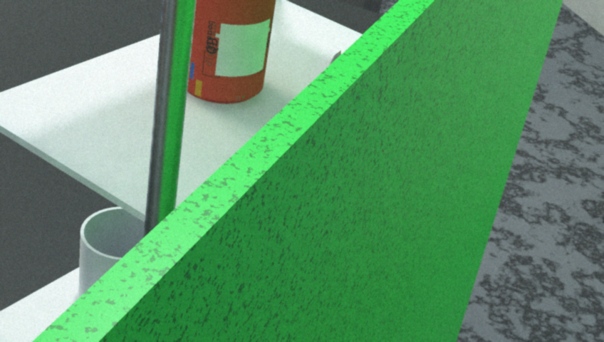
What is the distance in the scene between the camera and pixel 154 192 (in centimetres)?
68.8

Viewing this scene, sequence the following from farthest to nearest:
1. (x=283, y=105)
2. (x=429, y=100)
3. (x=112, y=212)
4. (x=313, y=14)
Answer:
(x=313, y=14) > (x=112, y=212) > (x=283, y=105) > (x=429, y=100)

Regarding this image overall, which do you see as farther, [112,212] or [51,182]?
[51,182]

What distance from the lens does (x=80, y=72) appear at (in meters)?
0.884

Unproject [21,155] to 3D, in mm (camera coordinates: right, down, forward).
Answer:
(-339, -18, 1198)

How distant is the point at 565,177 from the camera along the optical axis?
309.4cm

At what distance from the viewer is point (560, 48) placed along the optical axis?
3.939 metres

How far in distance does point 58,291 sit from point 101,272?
3.23 inches

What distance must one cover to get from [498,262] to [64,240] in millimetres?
1777

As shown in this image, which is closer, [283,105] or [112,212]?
[283,105]

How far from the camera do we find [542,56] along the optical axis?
1.602 meters

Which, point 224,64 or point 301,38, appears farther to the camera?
point 301,38

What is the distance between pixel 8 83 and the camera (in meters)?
1.339

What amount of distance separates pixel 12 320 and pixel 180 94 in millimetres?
410

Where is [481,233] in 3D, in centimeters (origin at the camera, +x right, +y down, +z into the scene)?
(30.2, 10.5, 167.6)

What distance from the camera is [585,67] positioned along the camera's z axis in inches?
150.56

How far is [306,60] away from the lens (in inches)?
38.29

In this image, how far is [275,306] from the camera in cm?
59.0

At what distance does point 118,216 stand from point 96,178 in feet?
0.835

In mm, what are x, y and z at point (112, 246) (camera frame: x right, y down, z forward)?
(-194, 77, 1018)

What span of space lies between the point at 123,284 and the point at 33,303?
61.3 centimetres

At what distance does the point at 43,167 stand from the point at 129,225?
0.231 meters

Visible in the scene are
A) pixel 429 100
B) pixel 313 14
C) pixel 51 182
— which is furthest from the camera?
pixel 51 182
